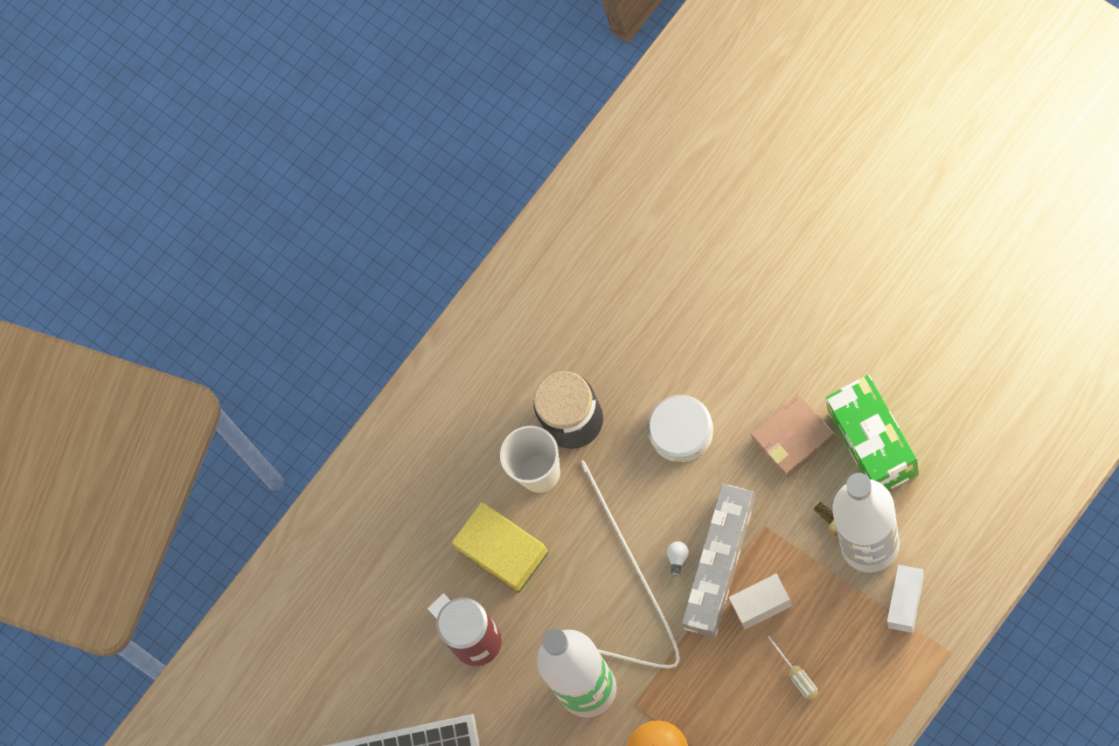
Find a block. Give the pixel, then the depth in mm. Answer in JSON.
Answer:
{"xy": [761, 601], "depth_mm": 3878}

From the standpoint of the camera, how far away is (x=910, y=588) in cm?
385.6

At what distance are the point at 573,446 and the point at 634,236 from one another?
1.009ft

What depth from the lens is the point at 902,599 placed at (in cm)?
385.3

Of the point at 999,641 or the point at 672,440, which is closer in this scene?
the point at 672,440

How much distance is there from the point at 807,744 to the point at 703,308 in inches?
23.78

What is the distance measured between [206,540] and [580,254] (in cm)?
120.7

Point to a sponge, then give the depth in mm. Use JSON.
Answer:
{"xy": [500, 547], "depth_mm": 3951}

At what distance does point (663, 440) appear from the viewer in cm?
396.6

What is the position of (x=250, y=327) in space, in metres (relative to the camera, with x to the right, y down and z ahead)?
(-0.524, -0.078, 5.136)

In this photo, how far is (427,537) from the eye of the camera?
13.155ft

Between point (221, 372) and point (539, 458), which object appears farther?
point (221, 372)

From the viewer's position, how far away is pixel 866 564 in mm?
3870

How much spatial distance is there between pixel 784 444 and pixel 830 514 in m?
0.111

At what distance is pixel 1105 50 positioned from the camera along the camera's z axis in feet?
13.363

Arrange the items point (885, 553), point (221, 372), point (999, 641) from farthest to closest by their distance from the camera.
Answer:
1. point (221, 372)
2. point (999, 641)
3. point (885, 553)

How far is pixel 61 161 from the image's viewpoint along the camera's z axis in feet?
17.312

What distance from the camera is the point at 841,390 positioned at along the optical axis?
153.84 inches

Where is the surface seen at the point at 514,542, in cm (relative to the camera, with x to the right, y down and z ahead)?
(-5.9, 22.2, 395.0)
